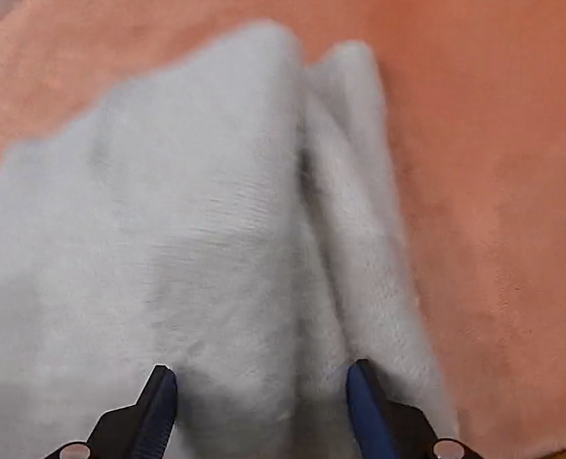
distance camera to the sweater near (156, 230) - 13.8 cm
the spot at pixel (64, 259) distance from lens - 15.6 cm
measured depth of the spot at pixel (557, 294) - 12.7 cm
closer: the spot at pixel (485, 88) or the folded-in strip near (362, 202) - The folded-in strip near (362, 202)
